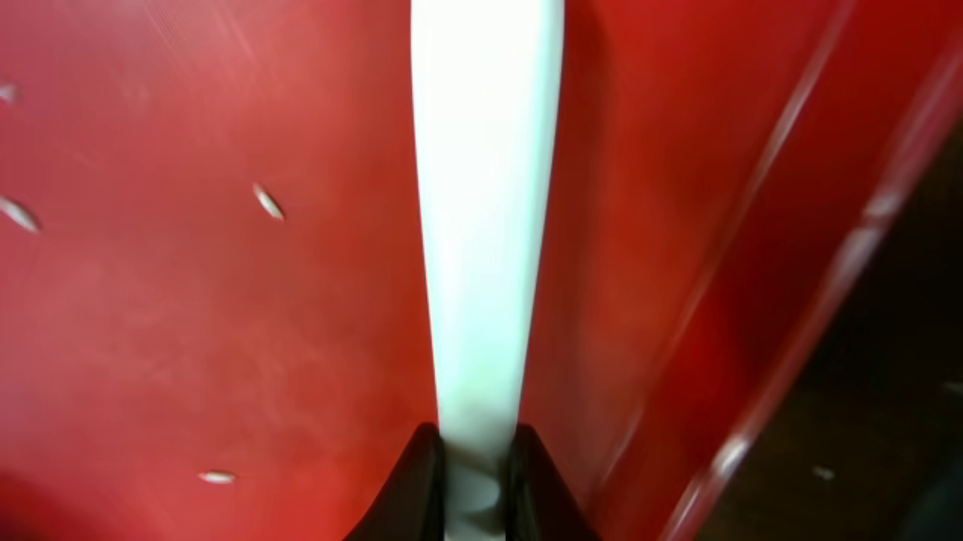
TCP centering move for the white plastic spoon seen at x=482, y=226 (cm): right 0.1 and up 4.4
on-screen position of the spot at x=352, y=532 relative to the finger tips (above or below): below
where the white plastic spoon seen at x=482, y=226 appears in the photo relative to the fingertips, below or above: above
